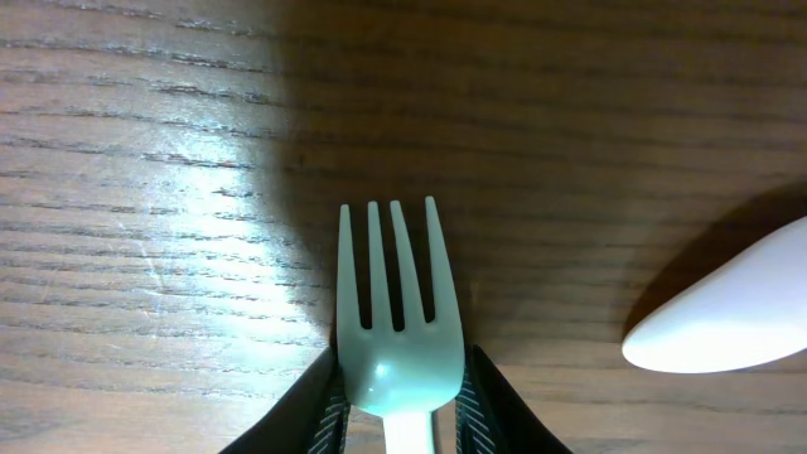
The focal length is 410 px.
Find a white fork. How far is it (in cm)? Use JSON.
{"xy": [401, 365], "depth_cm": 8.2}
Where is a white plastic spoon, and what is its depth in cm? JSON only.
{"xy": [729, 327], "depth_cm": 8.3}
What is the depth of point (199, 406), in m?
0.104
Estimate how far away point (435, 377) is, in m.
0.082
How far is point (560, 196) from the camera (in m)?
0.076
